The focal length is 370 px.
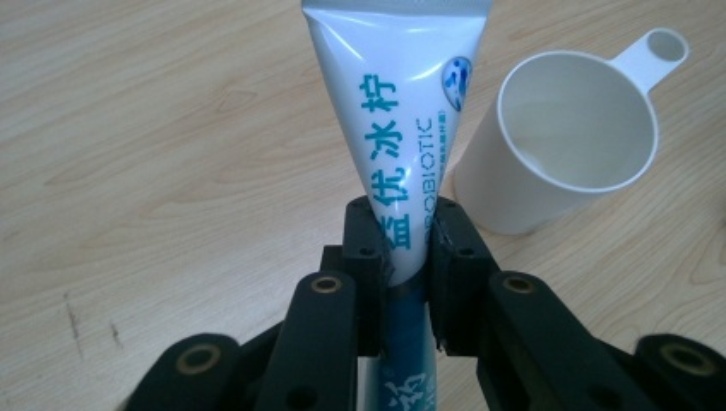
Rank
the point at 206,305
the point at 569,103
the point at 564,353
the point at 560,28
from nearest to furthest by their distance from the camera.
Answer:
the point at 564,353
the point at 569,103
the point at 206,305
the point at 560,28

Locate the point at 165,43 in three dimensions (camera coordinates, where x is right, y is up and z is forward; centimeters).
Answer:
(-15.9, 13.0, 29.6)

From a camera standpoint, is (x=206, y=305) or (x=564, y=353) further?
(x=206, y=305)

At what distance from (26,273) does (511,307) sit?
297mm

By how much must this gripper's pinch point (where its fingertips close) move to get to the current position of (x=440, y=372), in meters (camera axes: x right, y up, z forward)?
(0.038, -0.094, 0.112)

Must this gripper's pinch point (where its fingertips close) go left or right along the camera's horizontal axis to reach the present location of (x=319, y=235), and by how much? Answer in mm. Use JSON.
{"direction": "left", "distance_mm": 39}

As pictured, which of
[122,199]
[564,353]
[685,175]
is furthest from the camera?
[685,175]

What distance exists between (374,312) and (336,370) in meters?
0.028

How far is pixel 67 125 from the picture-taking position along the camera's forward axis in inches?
10.63

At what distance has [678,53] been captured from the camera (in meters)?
0.187

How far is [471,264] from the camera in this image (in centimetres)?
7.5

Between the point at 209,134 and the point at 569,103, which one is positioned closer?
the point at 569,103

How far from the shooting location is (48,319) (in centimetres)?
22.8

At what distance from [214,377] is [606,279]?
269 millimetres

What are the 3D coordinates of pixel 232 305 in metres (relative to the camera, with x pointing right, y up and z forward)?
(-0.083, -0.063, 0.234)

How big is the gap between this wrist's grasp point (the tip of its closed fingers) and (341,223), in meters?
0.142

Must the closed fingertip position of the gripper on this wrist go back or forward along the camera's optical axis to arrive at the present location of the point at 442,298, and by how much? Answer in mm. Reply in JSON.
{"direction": "back", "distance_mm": 32}

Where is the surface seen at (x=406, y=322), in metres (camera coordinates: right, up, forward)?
(0.010, -0.028, 0.089)

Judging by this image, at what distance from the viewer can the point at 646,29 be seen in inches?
12.53

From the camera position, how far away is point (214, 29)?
30.2 centimetres

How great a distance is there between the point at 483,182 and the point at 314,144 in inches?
4.90

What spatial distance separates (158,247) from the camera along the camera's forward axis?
9.60 inches

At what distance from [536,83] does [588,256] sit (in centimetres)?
12.8

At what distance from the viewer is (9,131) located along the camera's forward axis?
0.876 feet

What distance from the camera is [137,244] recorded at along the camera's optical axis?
0.244 metres

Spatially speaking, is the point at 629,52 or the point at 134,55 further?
the point at 134,55

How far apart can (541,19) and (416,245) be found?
1.054 feet
